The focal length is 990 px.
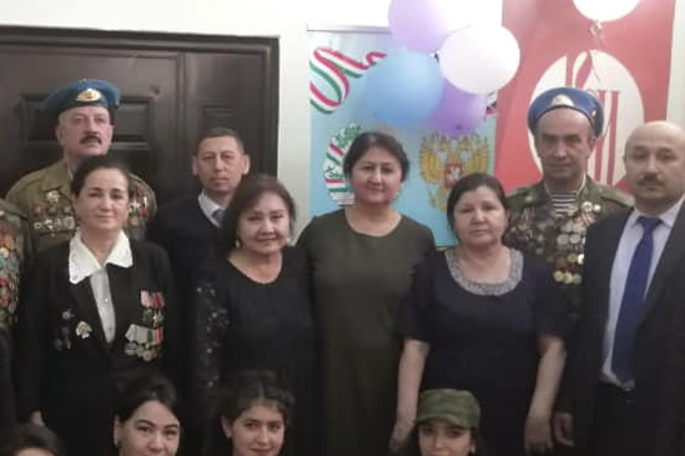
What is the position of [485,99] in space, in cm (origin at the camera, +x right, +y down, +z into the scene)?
(52, -47, 373)

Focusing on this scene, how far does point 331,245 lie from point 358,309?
0.64ft

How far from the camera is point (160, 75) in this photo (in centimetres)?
368

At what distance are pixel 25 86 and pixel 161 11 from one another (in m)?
0.57

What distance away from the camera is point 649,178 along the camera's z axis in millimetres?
2671

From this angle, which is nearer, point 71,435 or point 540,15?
point 71,435

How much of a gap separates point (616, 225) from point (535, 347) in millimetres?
392

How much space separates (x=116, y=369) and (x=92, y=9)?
166 centimetres

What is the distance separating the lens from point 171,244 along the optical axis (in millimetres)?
2907

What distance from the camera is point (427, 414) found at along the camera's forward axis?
238 cm

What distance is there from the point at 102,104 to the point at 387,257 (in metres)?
1.00

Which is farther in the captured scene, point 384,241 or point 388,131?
point 388,131

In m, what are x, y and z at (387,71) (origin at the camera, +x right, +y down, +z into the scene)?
(0.16, -0.55, 3.59)

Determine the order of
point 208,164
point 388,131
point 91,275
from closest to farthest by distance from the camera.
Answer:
point 91,275
point 208,164
point 388,131

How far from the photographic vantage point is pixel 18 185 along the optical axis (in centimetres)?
308

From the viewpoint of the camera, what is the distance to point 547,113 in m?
2.95

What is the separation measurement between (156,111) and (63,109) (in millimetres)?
726

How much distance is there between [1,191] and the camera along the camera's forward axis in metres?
3.53

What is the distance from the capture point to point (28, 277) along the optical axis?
2458 mm

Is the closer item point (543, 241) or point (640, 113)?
point (543, 241)

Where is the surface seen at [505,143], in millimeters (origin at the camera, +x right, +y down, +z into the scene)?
(625, -324, 3902)

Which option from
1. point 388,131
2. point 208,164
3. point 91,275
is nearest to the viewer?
point 91,275

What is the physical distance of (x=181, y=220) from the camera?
2.91 m
